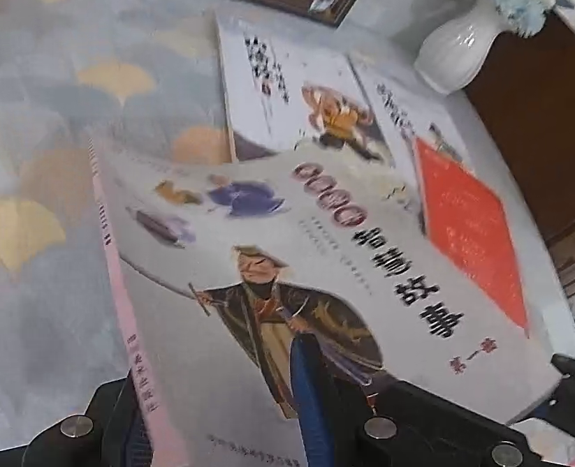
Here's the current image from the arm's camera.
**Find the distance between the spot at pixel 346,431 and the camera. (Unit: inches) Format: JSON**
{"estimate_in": 3.3}

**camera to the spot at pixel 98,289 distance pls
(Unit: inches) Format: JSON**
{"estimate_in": 8.0}

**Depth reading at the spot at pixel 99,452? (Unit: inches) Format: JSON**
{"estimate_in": 2.7}

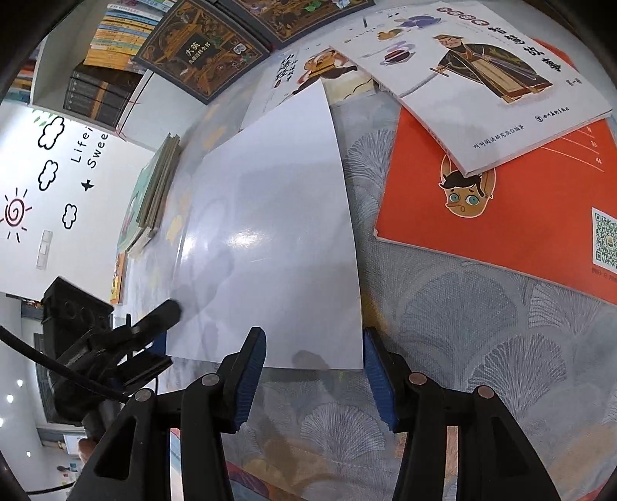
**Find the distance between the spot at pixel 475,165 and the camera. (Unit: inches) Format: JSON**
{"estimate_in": 3.4}

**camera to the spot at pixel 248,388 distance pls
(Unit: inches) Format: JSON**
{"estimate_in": 3.1}

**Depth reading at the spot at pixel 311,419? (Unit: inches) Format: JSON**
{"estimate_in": 5.0}

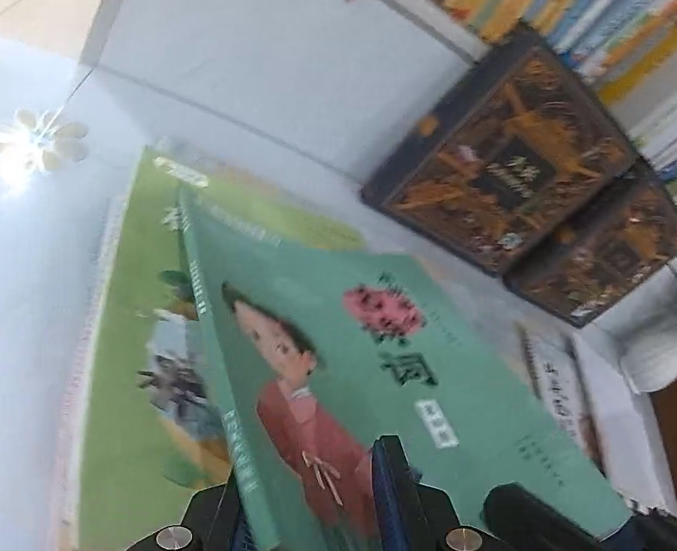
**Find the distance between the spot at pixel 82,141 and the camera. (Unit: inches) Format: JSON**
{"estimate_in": 11.5}

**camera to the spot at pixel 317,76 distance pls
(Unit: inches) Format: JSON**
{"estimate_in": 15.1}

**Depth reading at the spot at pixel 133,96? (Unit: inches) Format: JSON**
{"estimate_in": 13.8}

